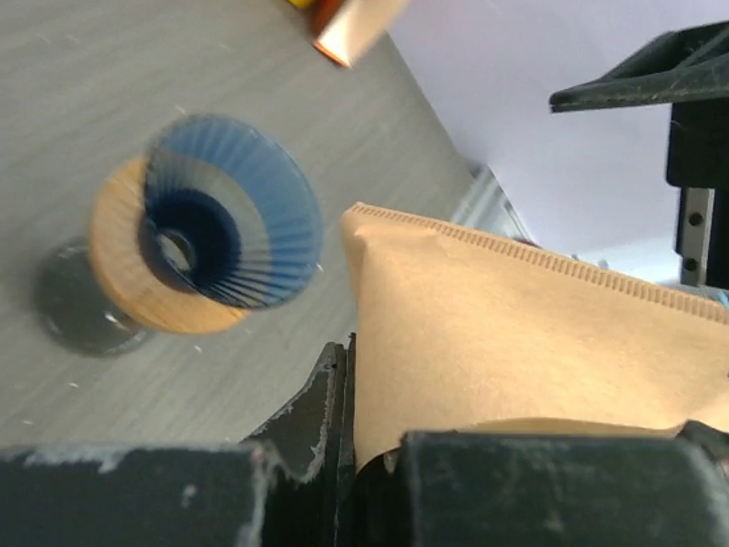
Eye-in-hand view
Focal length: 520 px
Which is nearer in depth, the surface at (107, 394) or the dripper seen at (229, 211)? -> dripper seen at (229, 211)
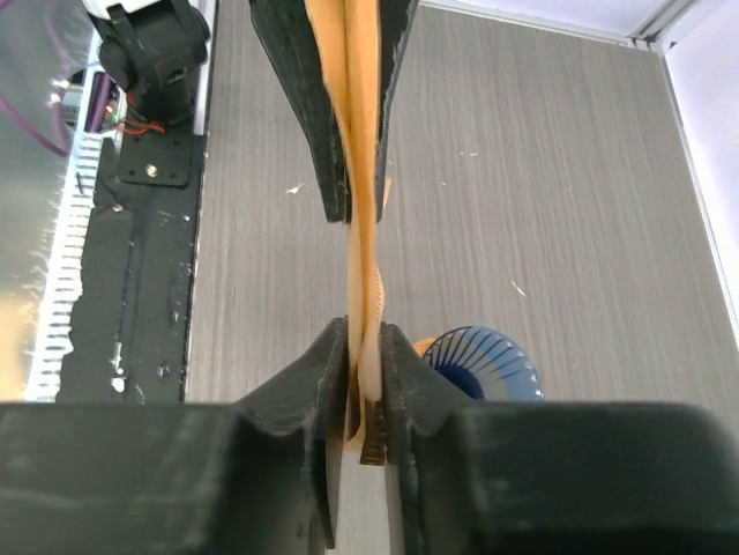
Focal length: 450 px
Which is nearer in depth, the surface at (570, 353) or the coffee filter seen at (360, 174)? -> coffee filter seen at (360, 174)
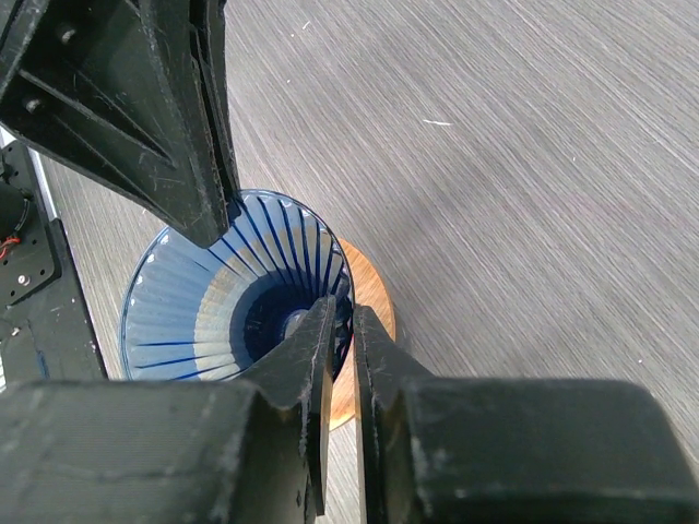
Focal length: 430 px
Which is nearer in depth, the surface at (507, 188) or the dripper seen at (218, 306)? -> dripper seen at (218, 306)
